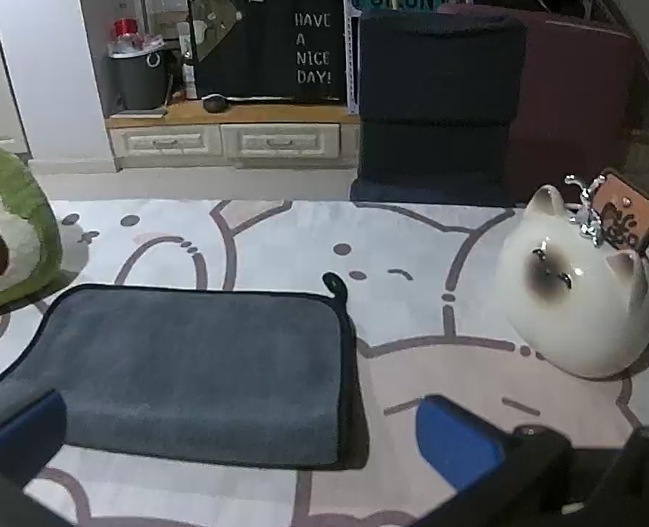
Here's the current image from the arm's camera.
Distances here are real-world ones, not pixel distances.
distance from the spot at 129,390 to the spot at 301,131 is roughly 177.0 centimetres
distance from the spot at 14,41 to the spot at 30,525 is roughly 234.0 centimetres
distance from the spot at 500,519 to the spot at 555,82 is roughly 183.1 centimetres
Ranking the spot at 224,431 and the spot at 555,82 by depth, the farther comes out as the spot at 555,82.
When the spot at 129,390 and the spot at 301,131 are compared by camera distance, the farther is the spot at 301,131.
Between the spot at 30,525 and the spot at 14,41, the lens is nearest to the spot at 30,525.
